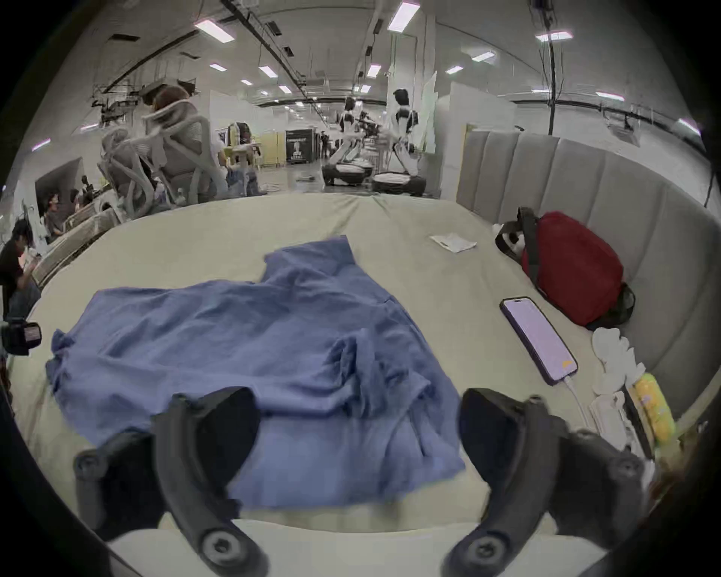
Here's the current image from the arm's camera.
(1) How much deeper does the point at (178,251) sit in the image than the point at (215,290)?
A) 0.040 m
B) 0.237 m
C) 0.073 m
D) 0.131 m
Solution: D
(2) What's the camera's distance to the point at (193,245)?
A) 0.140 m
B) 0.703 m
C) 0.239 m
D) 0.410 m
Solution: D
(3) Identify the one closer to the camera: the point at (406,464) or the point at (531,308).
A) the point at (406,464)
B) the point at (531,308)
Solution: A
